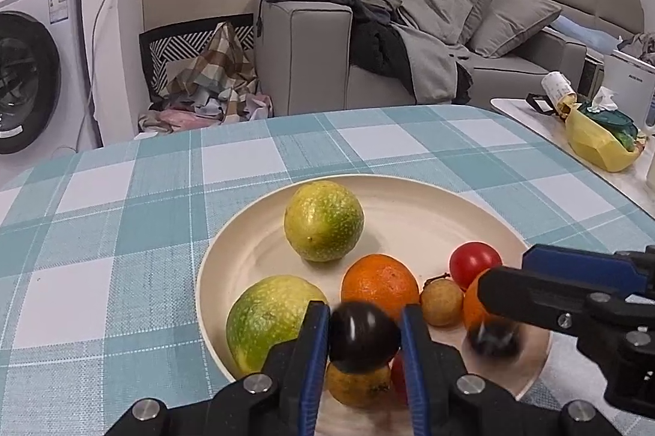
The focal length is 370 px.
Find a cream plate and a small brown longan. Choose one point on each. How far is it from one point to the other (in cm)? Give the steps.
Cream plate: at (255, 250), depth ≈ 22.5 cm
Small brown longan: at (441, 302), depth ≈ 18.3 cm
Offset across the image ≈ 11.0 cm
Depth offset = 22.5 − 18.3 = 4.2 cm
Total distance = √(offset across the image² + depth offset²) = √(11.0² + 4.2²) = 11.8 cm
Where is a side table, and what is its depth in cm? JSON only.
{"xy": [544, 118], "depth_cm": 80.6}
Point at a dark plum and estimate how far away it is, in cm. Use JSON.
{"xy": [363, 337], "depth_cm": 10.9}
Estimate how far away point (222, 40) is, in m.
1.35
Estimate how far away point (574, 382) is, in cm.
17.0
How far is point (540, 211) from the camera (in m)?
0.31
